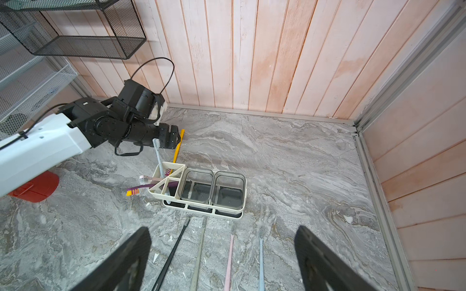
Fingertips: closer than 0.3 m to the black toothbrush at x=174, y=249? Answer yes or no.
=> no
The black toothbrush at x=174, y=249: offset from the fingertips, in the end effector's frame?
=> left by 0.128 m; down by 0.324 m; forward by 0.196 m
